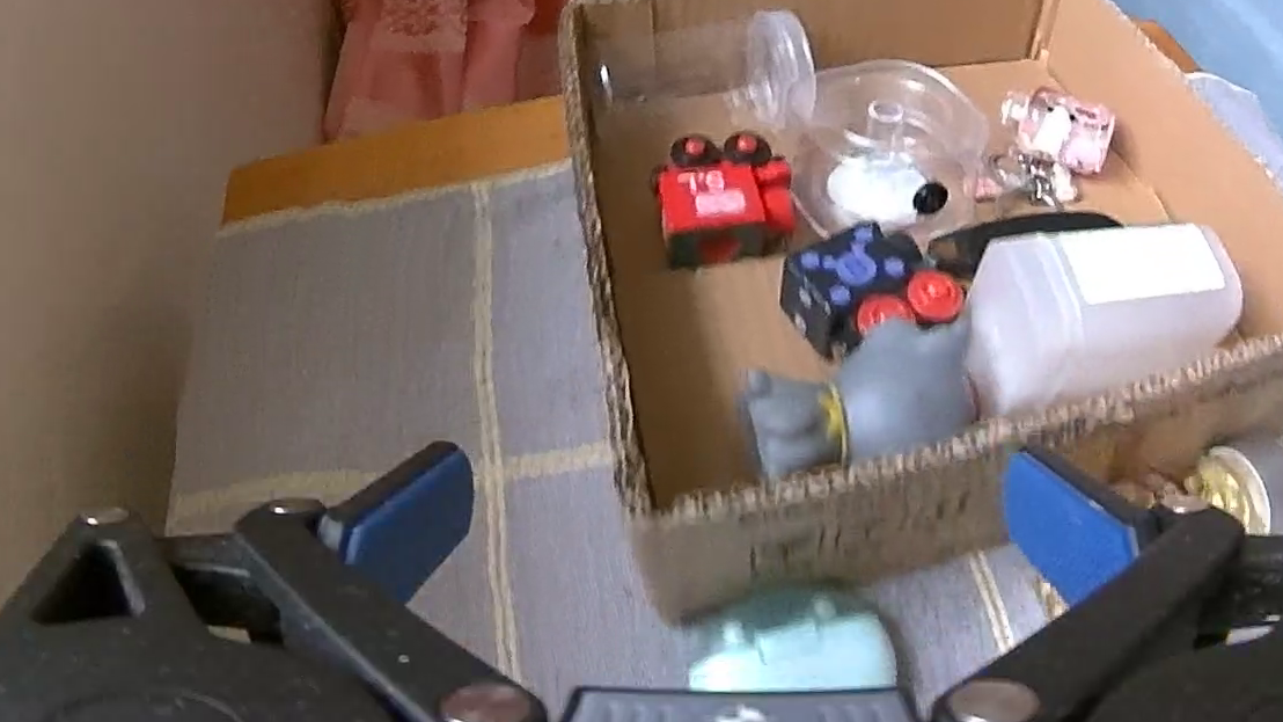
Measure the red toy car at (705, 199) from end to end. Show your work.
Actual size ≈ 5.3 cm
Edges: (658, 207), (790, 185)
Apparent size = sqrt((790 - 658)^2 + (207 - 185)^2) = 134 px
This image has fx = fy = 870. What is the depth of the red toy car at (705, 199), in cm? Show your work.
Distance = focal length * actual size / apparent size = 870 * 5.3 / 134 = 34.4 cm
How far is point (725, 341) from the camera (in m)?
0.303
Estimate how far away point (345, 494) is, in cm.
27.0
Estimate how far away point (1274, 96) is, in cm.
72.0
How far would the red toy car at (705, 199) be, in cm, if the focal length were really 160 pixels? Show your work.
Distance = focal length * actual size / apparent size = 160 * 5.3 / 134 = 6.3 cm
